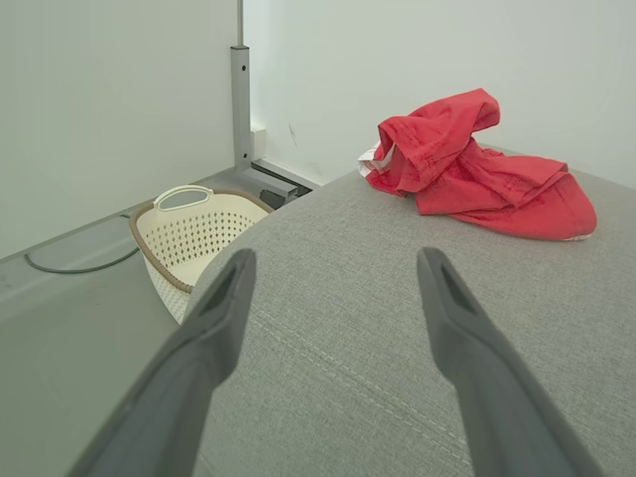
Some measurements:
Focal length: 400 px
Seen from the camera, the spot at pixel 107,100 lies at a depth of 731 millimetres.
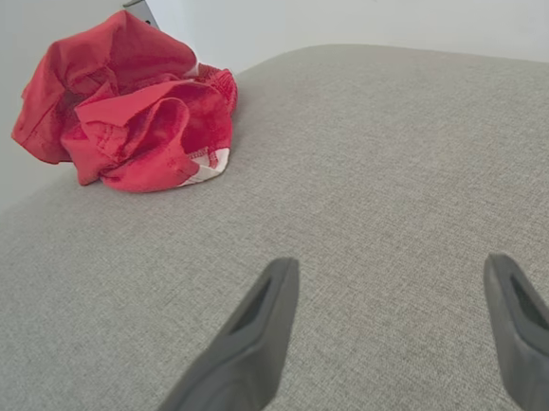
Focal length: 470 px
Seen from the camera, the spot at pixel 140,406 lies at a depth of 220 millimetres.
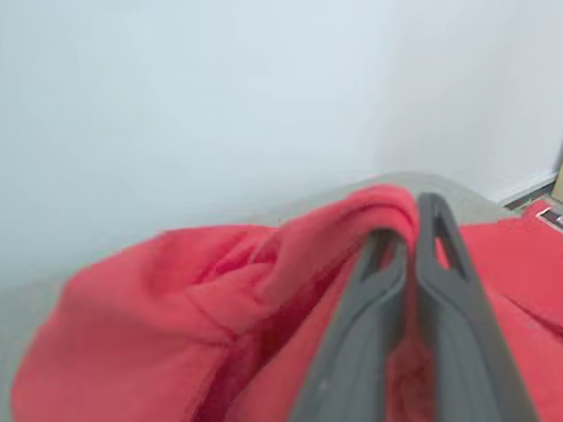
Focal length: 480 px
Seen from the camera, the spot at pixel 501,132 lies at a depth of 941 millimetres.
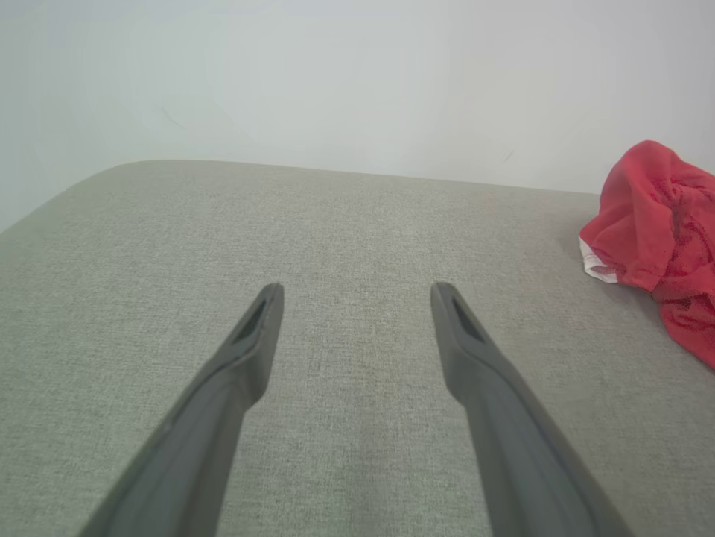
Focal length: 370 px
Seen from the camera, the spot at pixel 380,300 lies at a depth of 254 millimetres.
